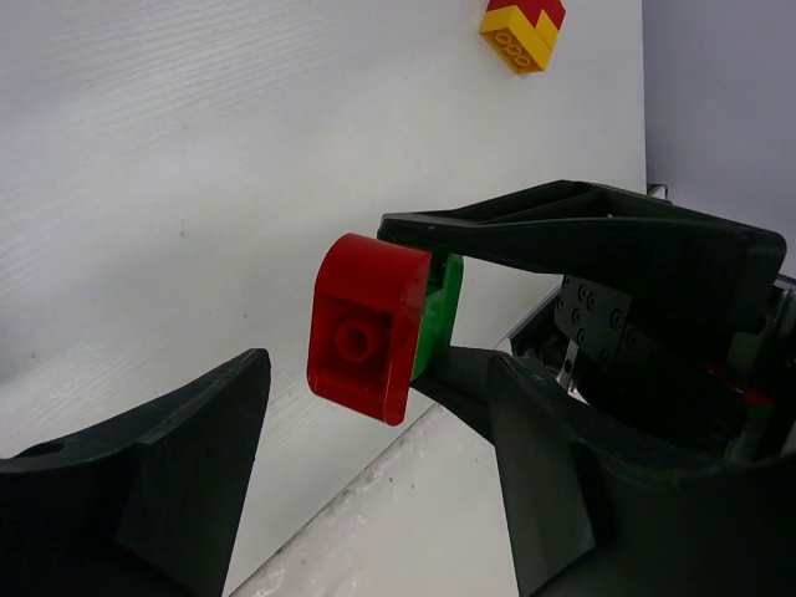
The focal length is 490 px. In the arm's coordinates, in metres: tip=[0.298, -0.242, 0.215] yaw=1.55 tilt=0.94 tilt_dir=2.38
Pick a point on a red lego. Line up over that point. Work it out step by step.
Red lego: at (371, 280)
Where the gripper would land: (338, 346)
Offset right in the image ≈ 0.004 m
Offset up in the image ≈ 0.024 m
Image right, in the arm's axes = (cos(yaw), sin(yaw)) = (cos(1.55), sin(1.55)) = (0.021, 1.000)
Image up, in the arm's axes = (-sin(yaw), cos(yaw)) = (-1.000, 0.021)
Move = offset right × image right + offset up × image up = 0.004 × (0.021, 1.000) + 0.024 × (-1.000, 0.021) = (-0.024, 0.005) m
Goal = tip + move = (0.298, -0.242) + (-0.024, 0.005) = (0.274, -0.237) m
Length of the move = √((-0.024)² + 0.005²) = 0.025 m
Lined up already (within 0.02 m)? 0.025 ≥ 0.02, so no
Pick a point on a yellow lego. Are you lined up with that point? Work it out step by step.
Yellow lego: at (506, 30)
Where the gripper would land: (338, 346)
Offset right in the image ≈ 0.270 m
Offset up in the image ≈ 0.177 m
Image right, in the arm's axes = (cos(yaw), sin(yaw)) = (cos(1.55), sin(1.55)) = (0.021, 1.000)
Image up, in the arm's axes = (-sin(yaw), cos(yaw)) = (-1.000, 0.021)
Move = offset right × image right + offset up × image up = 0.270 × (0.021, 1.000) + 0.177 × (-1.000, 0.021) = (-0.171, 0.274) m
Goal = tip + move = (0.298, -0.242) + (-0.171, 0.274) = (0.127, 0.032) m
Length of the move = √((-0.171)² + 0.274²) = 0.323 m
Lined up (within 0.02 m)? 0.323 ≥ 0.02, so no
